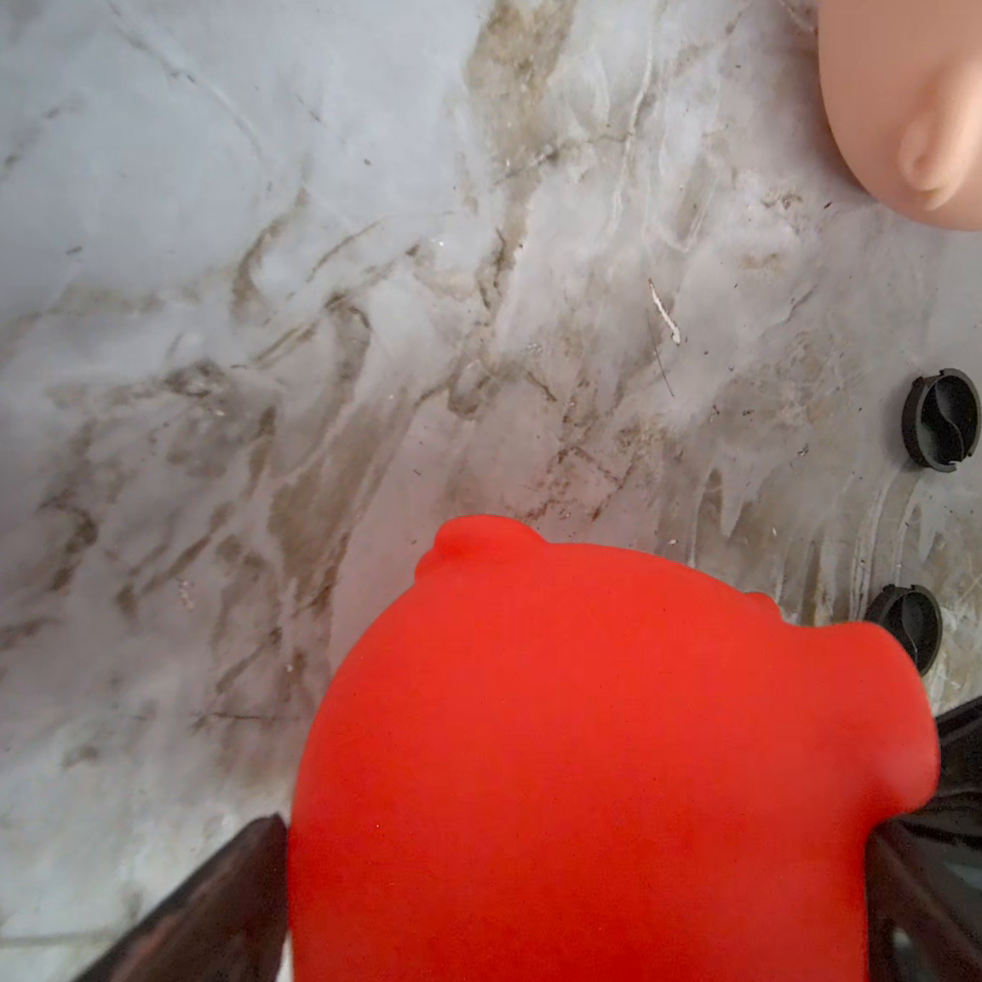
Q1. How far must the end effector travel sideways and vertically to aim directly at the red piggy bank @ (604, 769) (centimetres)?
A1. right 0.4 cm, up 2.5 cm

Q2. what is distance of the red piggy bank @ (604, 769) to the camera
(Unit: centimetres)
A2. around 7.7 cm

